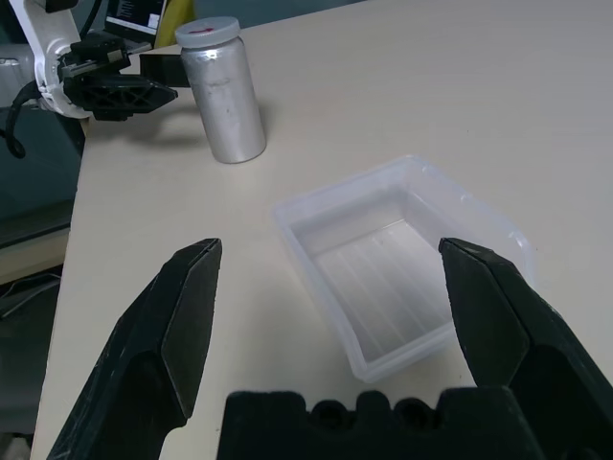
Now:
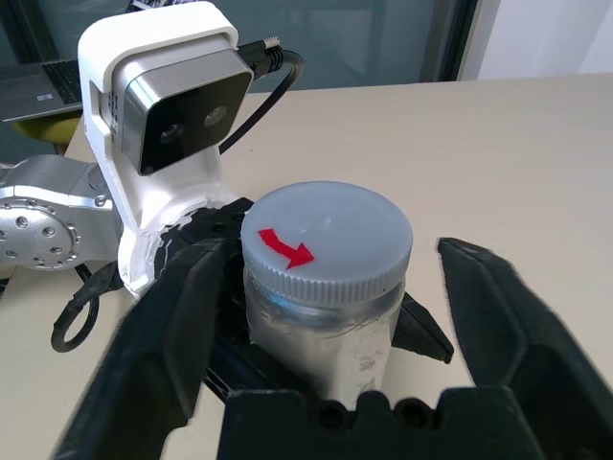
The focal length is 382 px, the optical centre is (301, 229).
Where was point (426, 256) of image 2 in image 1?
[428, 93]
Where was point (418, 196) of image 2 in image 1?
[413, 62]
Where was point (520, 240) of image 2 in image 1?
[510, 69]
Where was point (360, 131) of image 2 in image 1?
[353, 35]
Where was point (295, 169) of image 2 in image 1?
[300, 67]
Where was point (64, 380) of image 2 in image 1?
[144, 209]
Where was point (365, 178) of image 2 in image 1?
[364, 61]
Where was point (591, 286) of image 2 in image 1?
[576, 81]
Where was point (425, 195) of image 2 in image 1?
[420, 60]
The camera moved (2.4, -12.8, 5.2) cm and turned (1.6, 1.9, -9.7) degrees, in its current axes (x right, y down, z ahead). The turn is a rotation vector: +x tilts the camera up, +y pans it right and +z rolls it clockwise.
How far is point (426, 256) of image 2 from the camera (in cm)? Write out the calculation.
In image 1: (428, 93)
Lens distortion: small
Corrected for the turn = (428, 93) rotated by (-1.6, -1.9, 9.7) degrees = (433, 128)
Parallax in y = 128 − 256 = -128 px
Pixels from centre = 128 − 229 = -101 px
Depth = (focal length × move down − pixels from centre × move ahead) ÷ parallax = (382 × (-12.8) − (-101) × 5.2) ÷ (-128) = (-4889.6 − (-525.2)) ÷ (-128) = -4364.4 ÷ (-128) = 34.1 cm
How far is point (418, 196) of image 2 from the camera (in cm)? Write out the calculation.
In image 1: (413, 62)
Lens distortion: small
Corrected for the turn = (413, 62) rotated by (-1.6, -1.9, 9.7) degrees = (423, 96)
Parallax in y = 96 − 196 = -100 px
Pixels from centre = 96 − 229 = -133 px
Depth = (focal length × move down − pixels from centre × move ahead) ÷ parallax = (382 × (-12.8) − (-133) × 5.2) ÷ (-100) = (-4889.6 − (-691.6)) ÷ (-100) = -4198 ÷ (-100) = 42.0 cm
